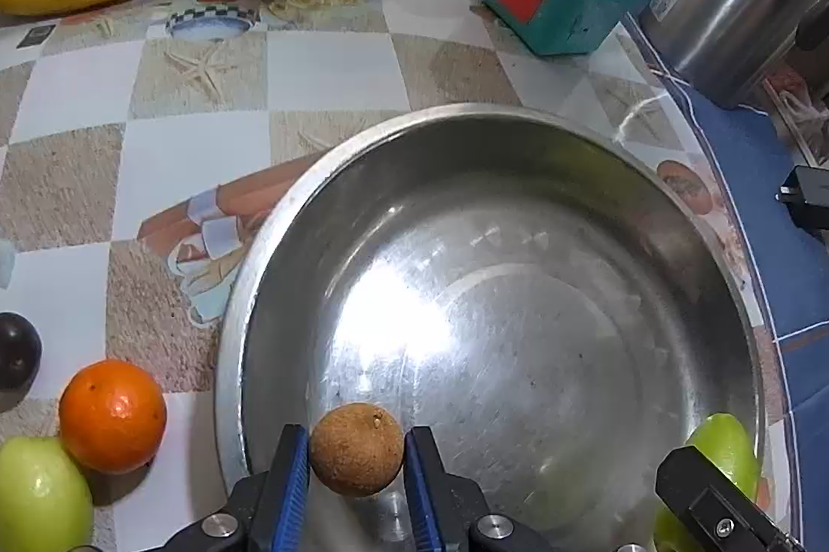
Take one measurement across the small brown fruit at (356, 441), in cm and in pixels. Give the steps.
Real span ~ 2.6 cm
Edges: (356, 402), (356, 498)
Apparent span = 498 - 402 = 96 px
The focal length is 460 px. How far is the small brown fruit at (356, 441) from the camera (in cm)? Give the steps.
Depth = focal length * real span / apparent span = 460 * 2.6 / 96 = 12.5 cm
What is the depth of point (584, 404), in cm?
17.4
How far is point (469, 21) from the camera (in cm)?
24.1
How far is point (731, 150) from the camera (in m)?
0.259
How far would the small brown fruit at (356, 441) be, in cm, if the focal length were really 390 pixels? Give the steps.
Depth = focal length * real span / apparent span = 390 * 2.6 / 96 = 10.6 cm
